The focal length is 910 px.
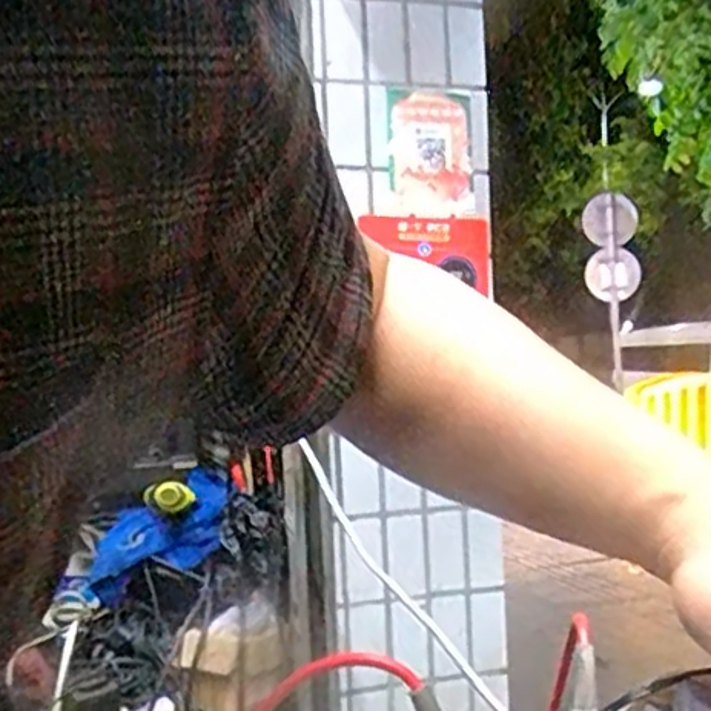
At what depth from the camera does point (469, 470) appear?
406mm

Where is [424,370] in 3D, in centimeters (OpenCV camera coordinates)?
(3.2, 0.7, 42.5)

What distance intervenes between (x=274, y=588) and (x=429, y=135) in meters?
0.58

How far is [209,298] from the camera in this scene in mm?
311

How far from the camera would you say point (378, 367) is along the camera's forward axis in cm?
43.4

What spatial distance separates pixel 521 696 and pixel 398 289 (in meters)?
0.83

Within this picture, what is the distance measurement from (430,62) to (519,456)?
0.84 m

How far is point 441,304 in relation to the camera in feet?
1.47

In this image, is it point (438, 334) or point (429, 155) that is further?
point (429, 155)

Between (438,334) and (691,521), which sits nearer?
(691,521)

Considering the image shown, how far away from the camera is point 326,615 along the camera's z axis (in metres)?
1.05

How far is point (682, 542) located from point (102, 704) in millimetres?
912

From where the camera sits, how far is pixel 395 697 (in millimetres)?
1092

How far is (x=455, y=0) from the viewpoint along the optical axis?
44.66 inches

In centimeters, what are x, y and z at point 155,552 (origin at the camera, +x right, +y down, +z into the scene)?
(-25.5, 25.1, 115.9)

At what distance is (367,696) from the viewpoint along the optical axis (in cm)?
109.1

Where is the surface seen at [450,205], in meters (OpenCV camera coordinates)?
(0.116, -0.184, 1.115)

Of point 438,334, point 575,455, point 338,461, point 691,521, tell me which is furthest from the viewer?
point 338,461

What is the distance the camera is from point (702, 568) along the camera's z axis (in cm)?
31.3

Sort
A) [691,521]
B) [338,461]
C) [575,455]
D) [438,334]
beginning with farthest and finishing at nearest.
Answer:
[338,461] → [438,334] → [575,455] → [691,521]

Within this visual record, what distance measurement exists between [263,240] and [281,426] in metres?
0.08

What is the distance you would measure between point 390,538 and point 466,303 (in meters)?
0.69

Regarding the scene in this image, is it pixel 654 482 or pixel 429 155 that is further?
pixel 429 155
